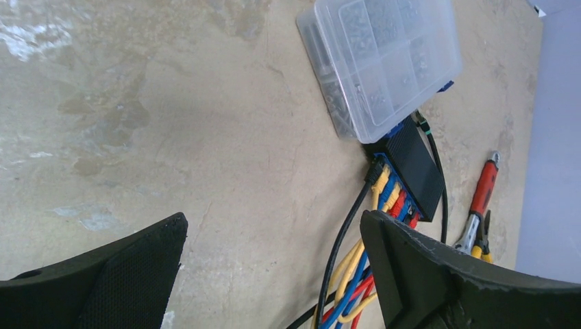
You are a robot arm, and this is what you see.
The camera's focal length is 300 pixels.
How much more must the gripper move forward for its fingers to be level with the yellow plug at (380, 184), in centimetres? The yellow plug at (380, 184) is 11.4 centimetres ahead.
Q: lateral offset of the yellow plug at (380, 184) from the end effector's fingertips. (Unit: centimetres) My estimate is 10.0 centimetres right.
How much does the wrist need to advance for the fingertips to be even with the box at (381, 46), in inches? About 7.5 inches, forward only.
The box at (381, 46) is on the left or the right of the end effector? The box at (381, 46)? right.
